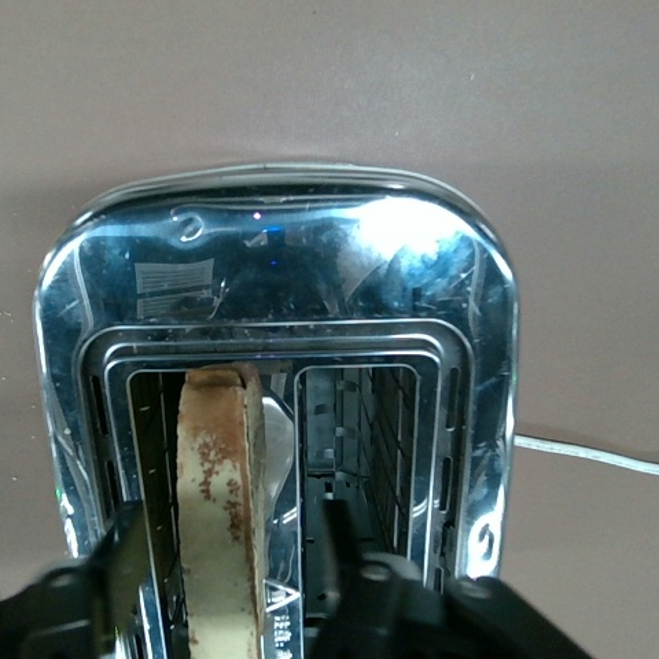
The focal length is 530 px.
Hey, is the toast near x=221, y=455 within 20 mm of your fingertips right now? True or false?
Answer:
false
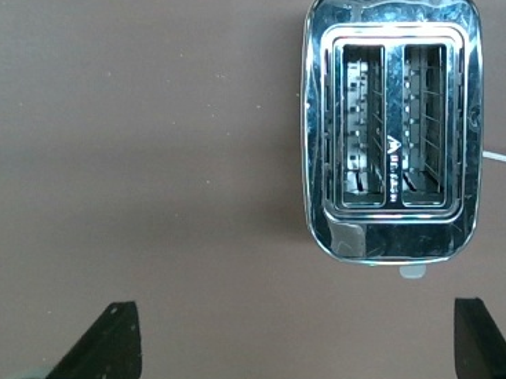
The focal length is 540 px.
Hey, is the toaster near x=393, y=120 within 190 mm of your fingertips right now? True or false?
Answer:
false
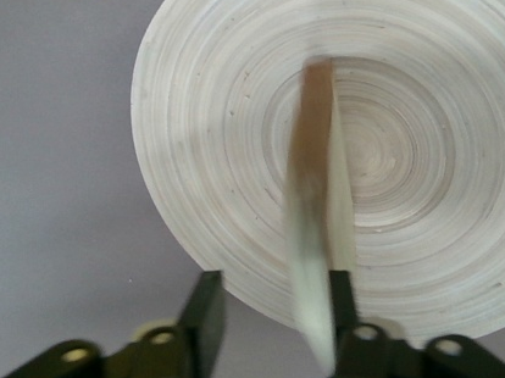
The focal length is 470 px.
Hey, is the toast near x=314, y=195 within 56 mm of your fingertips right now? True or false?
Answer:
true
